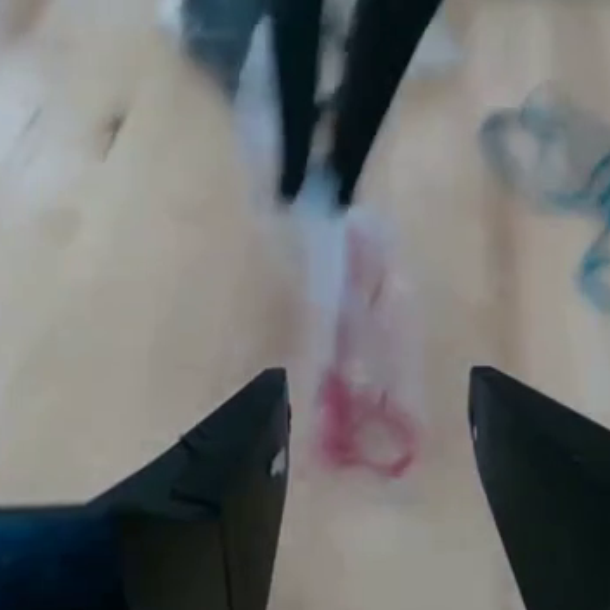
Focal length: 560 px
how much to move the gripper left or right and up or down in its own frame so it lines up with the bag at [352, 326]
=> 1 millimetre left; 50 millimetres down
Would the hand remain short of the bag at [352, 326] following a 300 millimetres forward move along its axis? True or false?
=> false
